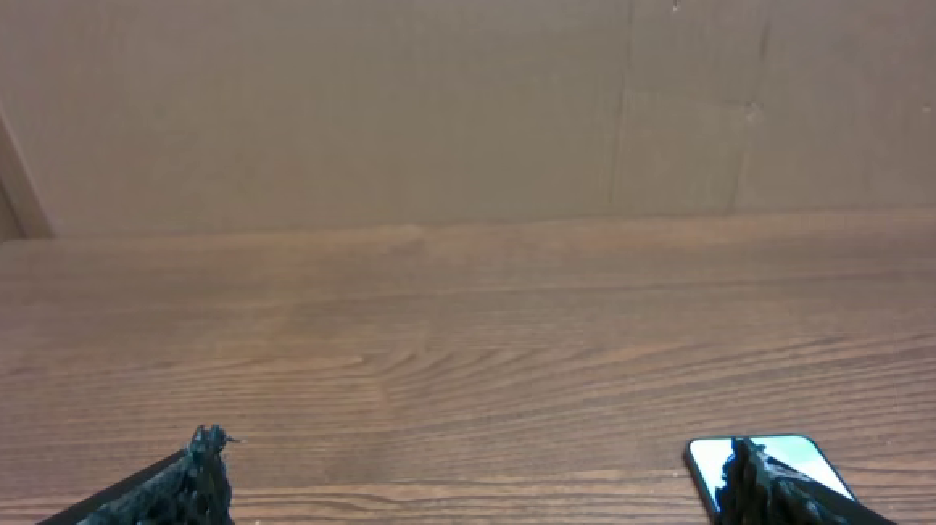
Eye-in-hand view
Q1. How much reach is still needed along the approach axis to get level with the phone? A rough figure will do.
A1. The phone is 16 centimeters ahead.

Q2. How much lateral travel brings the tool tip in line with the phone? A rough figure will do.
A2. About 18 centimeters to the right.

